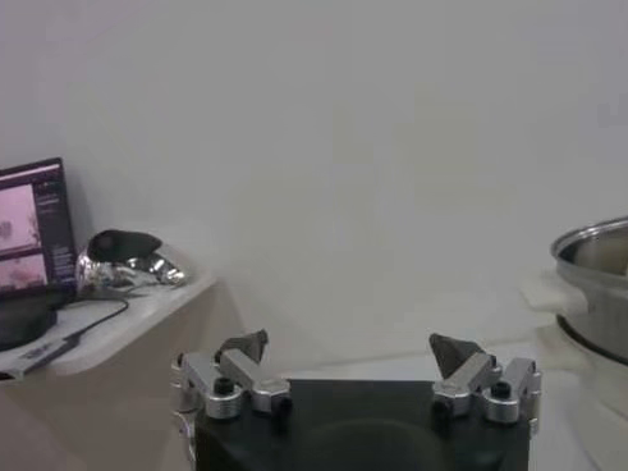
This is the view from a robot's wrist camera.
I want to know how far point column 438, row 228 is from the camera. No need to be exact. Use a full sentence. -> The camera sees point column 438, row 228 at a depth of 66 cm.
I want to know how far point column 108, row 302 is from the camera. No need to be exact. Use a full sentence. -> The camera sees point column 108, row 302 at a depth of 66 cm.
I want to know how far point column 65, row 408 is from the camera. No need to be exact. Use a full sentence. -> The camera sees point column 65, row 408 at a depth of 87 cm.
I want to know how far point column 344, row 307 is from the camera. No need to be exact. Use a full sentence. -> The camera sees point column 344, row 307 at a depth of 71 cm.
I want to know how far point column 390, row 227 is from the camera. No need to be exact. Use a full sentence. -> The camera sees point column 390, row 227 at a depth of 68 cm.
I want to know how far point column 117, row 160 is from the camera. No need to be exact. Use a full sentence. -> The camera sees point column 117, row 160 at a depth of 75 cm.
